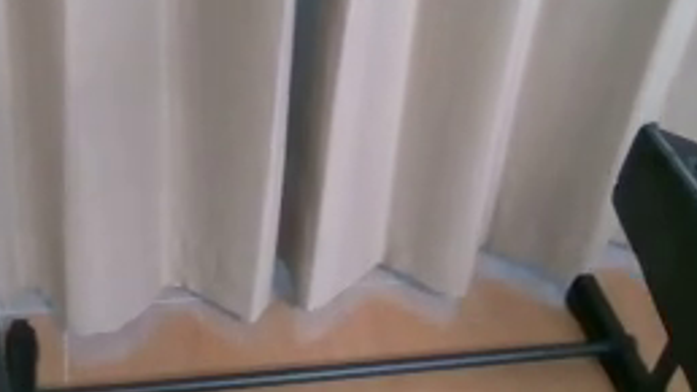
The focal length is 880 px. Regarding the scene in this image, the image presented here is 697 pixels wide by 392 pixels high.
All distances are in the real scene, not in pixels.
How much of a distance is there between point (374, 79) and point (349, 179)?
0.421 ft

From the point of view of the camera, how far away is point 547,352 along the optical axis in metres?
1.167

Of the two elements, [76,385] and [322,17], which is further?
[76,385]

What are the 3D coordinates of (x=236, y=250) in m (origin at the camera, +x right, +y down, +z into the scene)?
(-0.138, 0.065, 1.060)

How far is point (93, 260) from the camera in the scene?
3.301ft

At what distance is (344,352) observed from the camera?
1145 mm

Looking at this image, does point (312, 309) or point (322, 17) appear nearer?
point (322, 17)

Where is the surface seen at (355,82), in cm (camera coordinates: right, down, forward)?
(0.4, -11.9, 93.3)

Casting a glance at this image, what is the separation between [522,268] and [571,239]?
89mm

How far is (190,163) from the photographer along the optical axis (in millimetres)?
1015

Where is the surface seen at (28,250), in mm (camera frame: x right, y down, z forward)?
(-390, 65, 1034)

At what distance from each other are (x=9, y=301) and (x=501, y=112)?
0.646 m

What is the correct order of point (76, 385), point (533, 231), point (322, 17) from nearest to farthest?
point (322, 17) → point (76, 385) → point (533, 231)

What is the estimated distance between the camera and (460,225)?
1.113m

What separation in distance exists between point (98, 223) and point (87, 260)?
0.051 metres

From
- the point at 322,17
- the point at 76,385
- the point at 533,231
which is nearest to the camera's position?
the point at 322,17

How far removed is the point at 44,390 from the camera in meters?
1.022

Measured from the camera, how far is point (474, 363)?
1148mm

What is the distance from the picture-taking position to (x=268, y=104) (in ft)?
2.997

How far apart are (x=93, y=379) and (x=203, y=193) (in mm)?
273

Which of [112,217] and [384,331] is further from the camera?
[384,331]

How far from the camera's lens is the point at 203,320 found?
3.797 feet

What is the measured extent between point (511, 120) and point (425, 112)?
10.7cm
